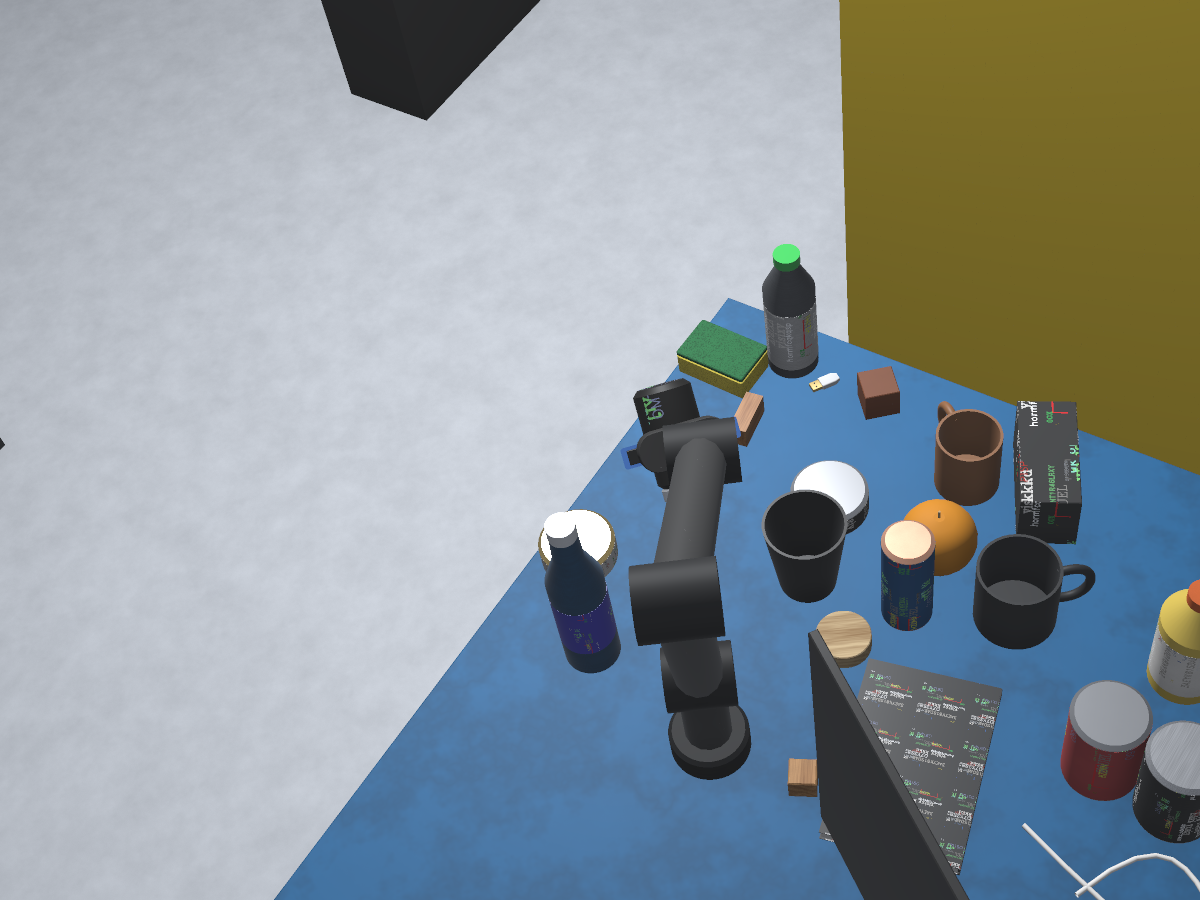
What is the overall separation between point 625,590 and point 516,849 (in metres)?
0.31

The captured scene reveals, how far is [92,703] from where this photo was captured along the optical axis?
2.62 m

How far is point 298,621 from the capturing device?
104.73 inches

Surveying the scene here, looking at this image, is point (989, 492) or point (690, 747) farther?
point (989, 492)

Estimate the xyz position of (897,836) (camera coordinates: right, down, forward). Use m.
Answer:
(0.215, 0.279, 1.210)

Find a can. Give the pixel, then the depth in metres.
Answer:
[1105, 739], 1.519 metres

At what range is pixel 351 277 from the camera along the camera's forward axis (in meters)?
3.11

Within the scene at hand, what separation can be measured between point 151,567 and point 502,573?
595mm

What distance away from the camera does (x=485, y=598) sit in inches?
103.88

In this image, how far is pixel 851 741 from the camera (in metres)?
1.24

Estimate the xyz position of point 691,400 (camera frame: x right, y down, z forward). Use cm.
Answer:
(9.7, -5.2, 176.8)

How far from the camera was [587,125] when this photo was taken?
10.761ft

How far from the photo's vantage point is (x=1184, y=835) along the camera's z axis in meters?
1.55

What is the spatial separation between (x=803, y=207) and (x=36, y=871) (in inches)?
67.48

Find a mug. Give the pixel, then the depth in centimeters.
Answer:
[1022,581], 175.3 centimeters

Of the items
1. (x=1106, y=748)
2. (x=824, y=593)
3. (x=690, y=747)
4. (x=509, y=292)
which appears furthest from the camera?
(x=509, y=292)

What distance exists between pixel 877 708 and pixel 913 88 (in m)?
0.82

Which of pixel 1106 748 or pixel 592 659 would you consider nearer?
pixel 1106 748

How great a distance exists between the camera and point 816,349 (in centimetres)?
195.0
